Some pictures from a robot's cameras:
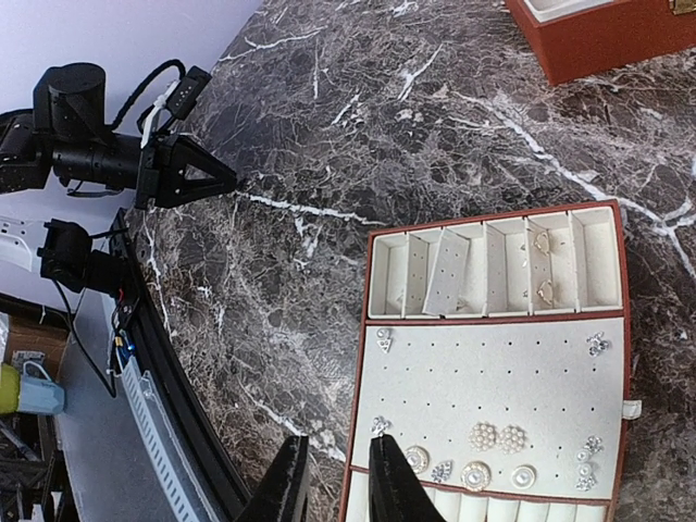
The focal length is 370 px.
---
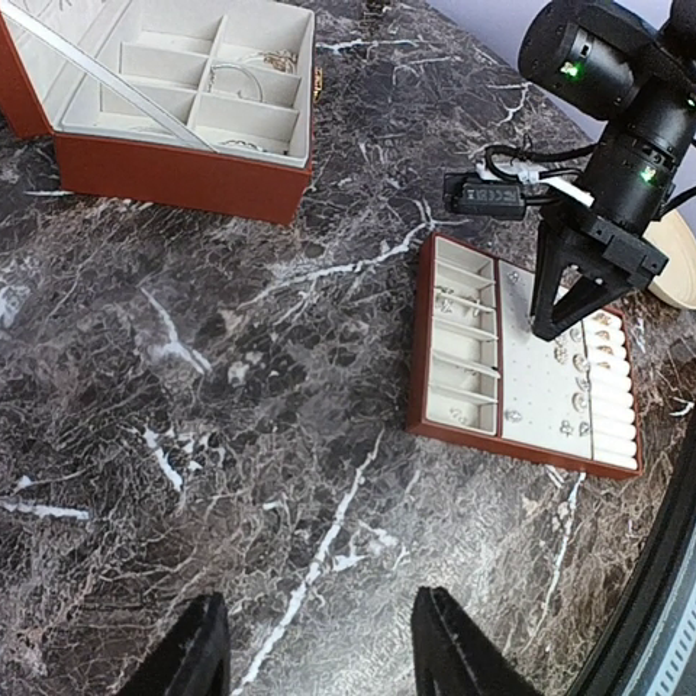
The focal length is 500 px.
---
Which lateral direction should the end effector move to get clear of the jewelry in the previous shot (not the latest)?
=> Left.
